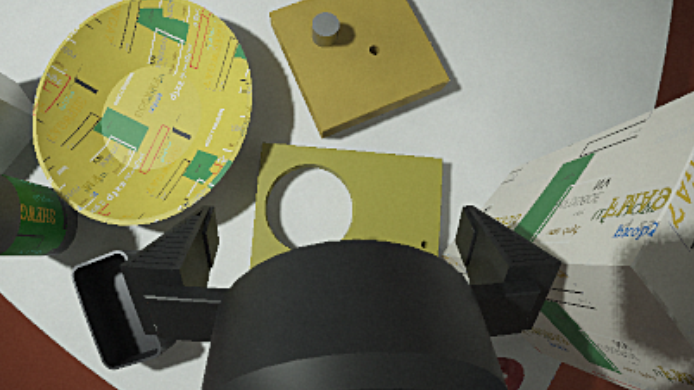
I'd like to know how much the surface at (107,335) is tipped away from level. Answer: Roughly 89°
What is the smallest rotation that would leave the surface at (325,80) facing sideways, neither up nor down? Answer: Roughly 90°
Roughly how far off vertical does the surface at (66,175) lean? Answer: Roughly 44°
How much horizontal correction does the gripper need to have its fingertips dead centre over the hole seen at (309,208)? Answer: Roughly 2 centimeters
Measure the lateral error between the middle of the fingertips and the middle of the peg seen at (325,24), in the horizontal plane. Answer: Roughly 12 centimeters
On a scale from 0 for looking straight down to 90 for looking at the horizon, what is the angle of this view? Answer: Roughly 8°
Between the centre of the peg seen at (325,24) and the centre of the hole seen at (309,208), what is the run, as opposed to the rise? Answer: Roughly 11 centimeters
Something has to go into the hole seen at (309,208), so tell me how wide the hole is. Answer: Roughly 5 centimeters
